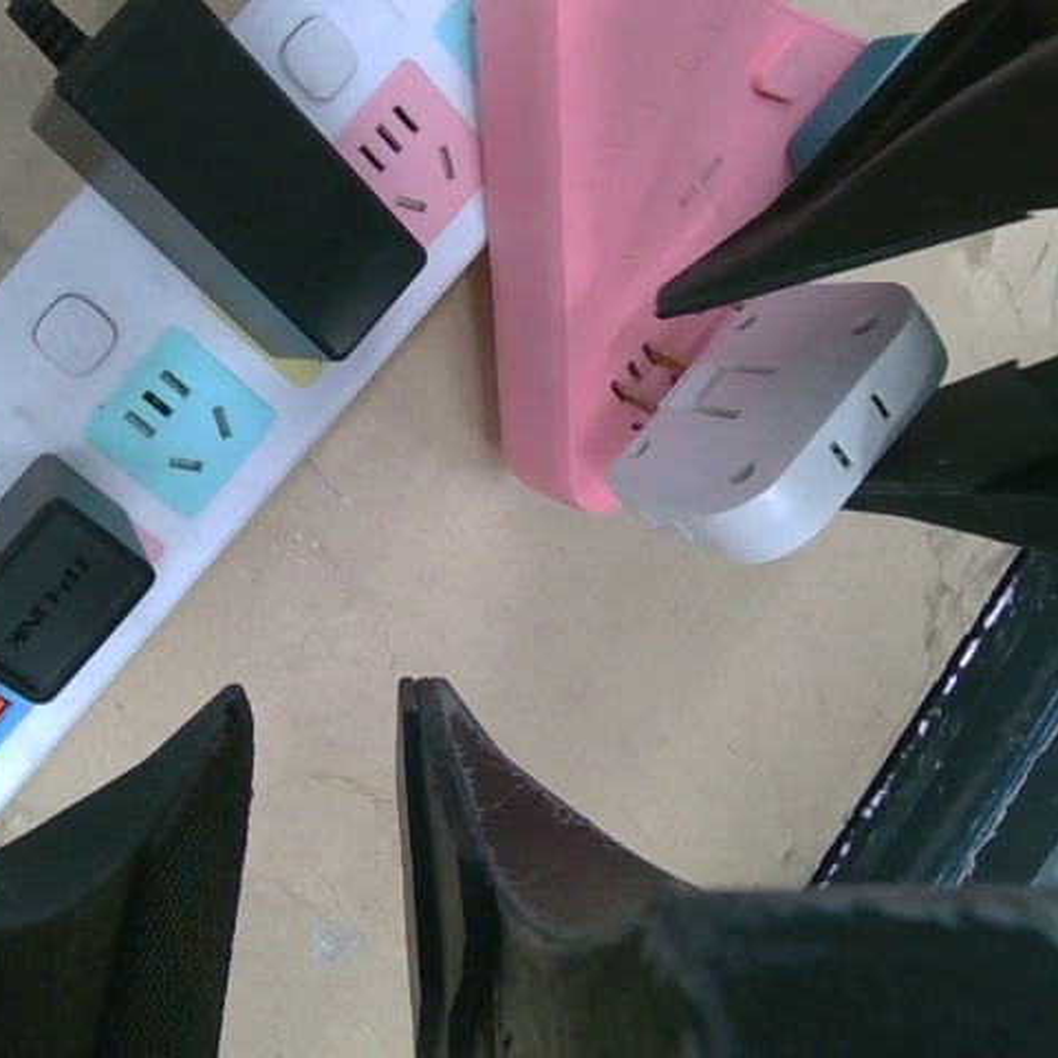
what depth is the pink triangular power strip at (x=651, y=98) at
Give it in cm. 21.1
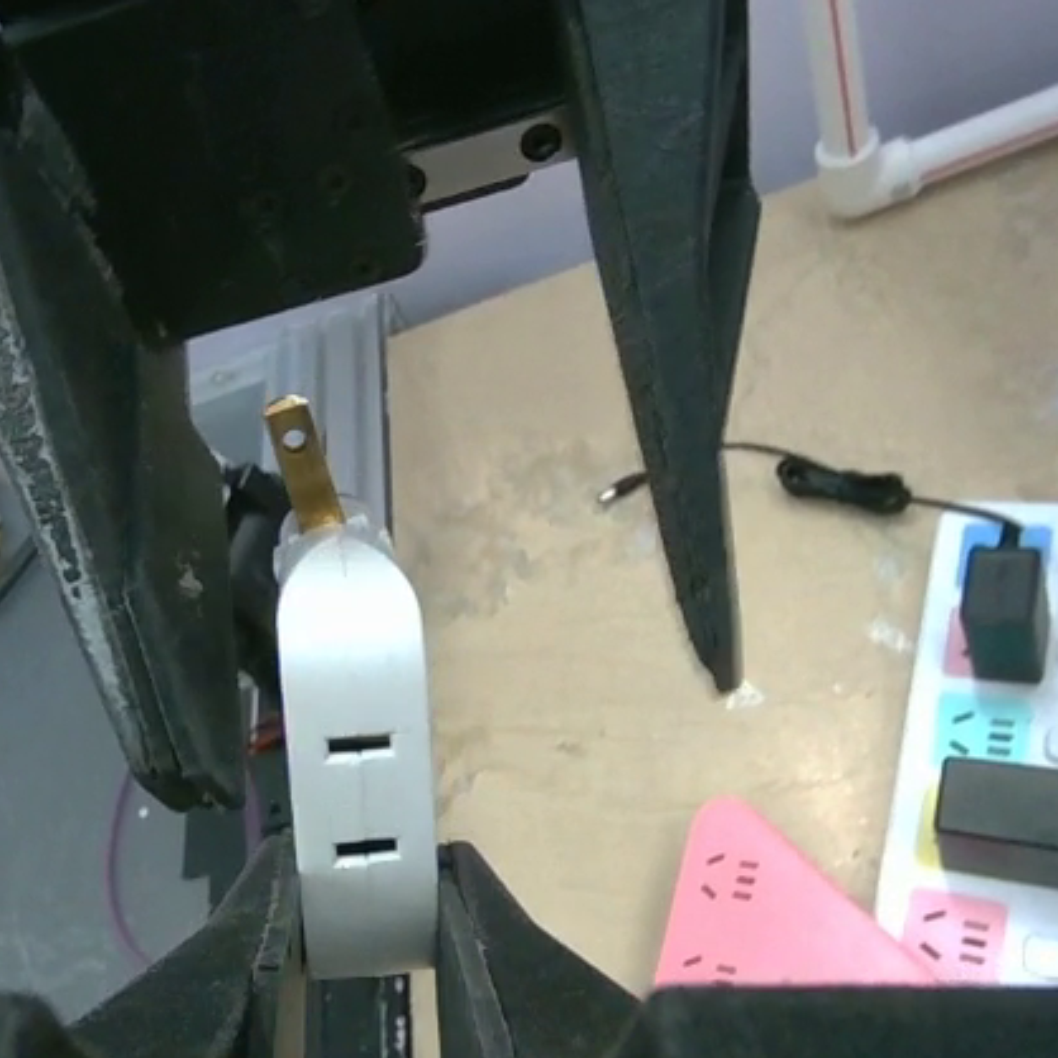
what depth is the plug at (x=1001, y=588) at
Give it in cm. 41.5
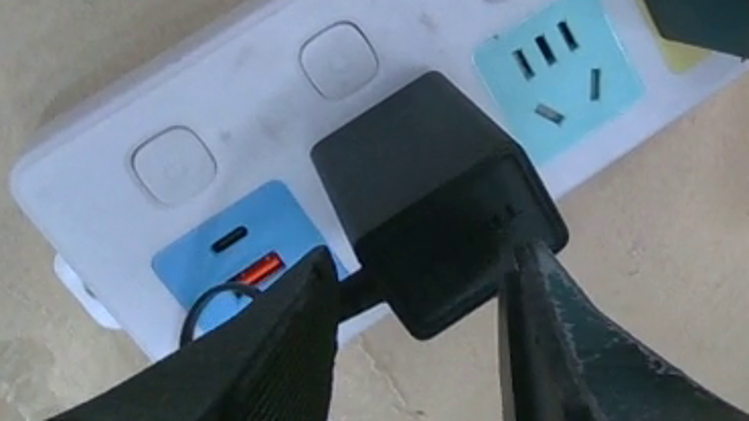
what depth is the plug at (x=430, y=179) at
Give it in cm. 15.2
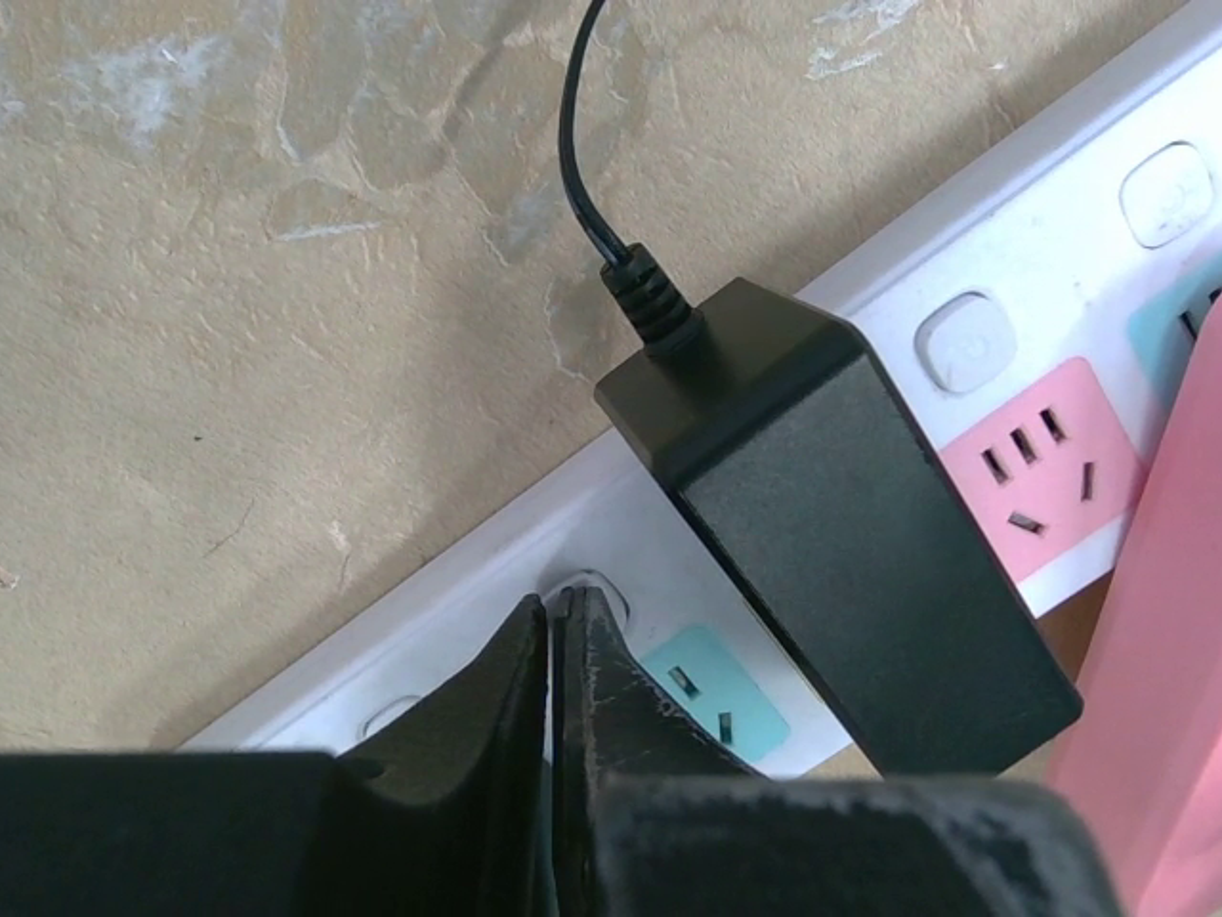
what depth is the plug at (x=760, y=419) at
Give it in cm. 9.5
